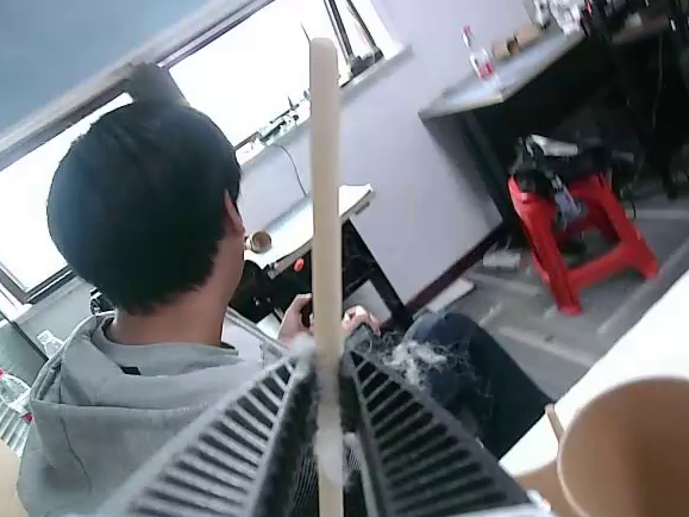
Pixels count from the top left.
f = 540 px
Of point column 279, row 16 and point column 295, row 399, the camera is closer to point column 295, row 399.
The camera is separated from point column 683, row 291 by 0.6 m.
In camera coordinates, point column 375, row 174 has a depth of 2.4 m.
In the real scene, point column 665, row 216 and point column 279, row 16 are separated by 1.7 m, point to point.
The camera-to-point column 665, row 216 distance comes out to 2.0 m.
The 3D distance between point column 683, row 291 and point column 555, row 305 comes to 1.4 m.
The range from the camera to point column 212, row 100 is 2.2 m.
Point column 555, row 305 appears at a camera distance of 1.9 m.
